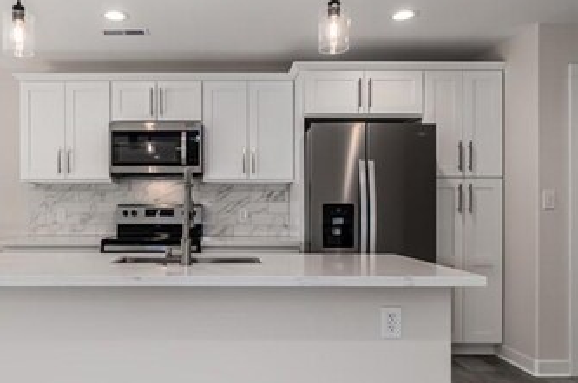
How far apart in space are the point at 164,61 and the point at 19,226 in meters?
1.90

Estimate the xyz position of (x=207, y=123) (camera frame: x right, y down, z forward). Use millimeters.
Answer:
(-677, -543, 4215)

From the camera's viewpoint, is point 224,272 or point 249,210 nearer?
point 224,272

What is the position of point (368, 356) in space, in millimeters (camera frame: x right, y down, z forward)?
(293, 634, 2049)

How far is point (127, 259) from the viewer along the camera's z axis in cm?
241

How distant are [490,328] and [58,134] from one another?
366cm

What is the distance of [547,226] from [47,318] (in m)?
3.26

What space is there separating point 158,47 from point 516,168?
280 cm

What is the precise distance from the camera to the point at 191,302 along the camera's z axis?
1.99 m

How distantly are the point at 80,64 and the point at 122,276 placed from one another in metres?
3.18

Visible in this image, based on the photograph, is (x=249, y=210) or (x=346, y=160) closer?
(x=346, y=160)

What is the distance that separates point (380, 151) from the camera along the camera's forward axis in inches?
150

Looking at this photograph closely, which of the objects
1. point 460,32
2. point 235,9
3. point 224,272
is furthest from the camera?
point 460,32

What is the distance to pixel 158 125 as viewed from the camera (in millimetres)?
4070

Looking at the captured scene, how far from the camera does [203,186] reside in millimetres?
4502

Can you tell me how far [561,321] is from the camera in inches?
149

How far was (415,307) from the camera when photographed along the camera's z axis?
6.80ft

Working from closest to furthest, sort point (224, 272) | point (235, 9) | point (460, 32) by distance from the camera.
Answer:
point (224, 272) → point (235, 9) → point (460, 32)

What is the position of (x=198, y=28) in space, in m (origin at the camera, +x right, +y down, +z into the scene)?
(-0.65, -1.14, 3.67)

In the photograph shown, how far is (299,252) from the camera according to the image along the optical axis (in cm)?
396

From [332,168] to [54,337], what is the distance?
7.71 feet

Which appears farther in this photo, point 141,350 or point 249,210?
point 249,210

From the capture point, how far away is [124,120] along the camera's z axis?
4.11 metres
